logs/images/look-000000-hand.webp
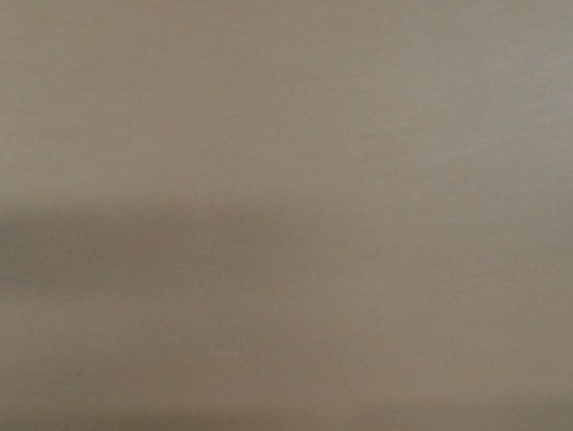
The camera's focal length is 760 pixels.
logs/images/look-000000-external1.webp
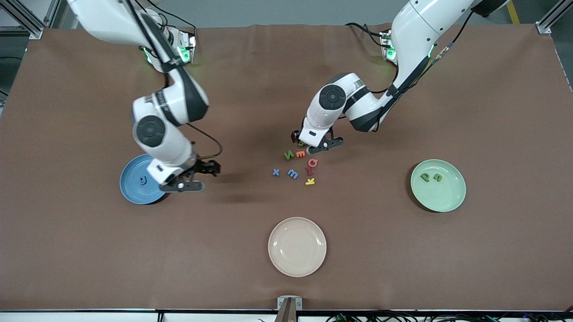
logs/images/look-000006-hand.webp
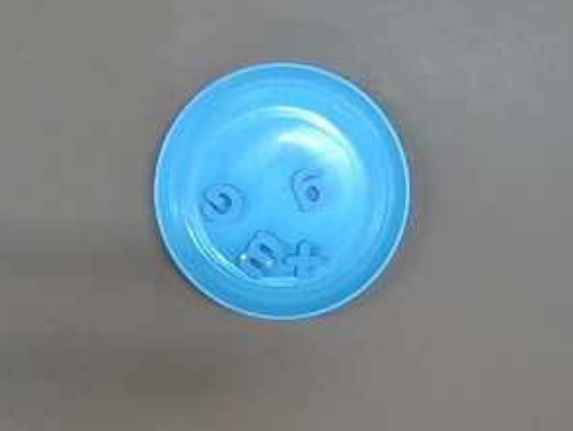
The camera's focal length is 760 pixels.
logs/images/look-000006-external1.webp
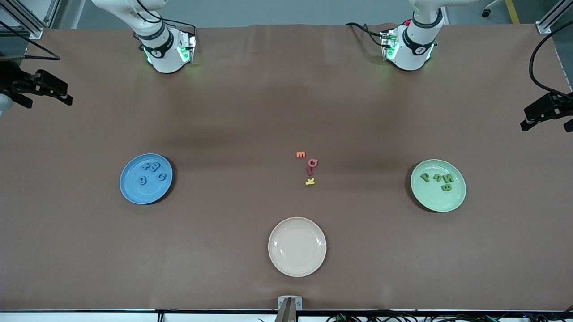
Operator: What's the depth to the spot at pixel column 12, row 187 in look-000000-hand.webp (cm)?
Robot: 27.4 cm.
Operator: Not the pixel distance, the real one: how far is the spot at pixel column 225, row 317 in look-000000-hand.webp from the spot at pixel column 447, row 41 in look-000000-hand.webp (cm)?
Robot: 12.5 cm.
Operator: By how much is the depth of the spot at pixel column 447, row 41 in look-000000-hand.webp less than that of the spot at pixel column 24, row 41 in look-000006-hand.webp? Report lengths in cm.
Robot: 33.4 cm.
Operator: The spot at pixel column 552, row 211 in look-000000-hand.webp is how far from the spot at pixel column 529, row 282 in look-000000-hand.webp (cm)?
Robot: 2.6 cm.
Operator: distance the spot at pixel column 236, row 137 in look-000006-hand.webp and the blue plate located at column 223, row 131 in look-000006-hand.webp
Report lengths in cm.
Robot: 1.2 cm.
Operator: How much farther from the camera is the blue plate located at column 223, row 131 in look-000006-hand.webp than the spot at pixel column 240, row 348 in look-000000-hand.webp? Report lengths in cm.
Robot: 32.2 cm.
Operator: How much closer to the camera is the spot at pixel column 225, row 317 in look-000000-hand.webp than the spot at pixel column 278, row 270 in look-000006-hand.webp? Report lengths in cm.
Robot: 33.4 cm.
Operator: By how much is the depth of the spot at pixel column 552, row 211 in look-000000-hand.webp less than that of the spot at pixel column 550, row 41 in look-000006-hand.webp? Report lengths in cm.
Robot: 32.4 cm.
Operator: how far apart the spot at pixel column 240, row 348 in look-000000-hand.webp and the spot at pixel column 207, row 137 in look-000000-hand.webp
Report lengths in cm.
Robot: 7.7 cm.
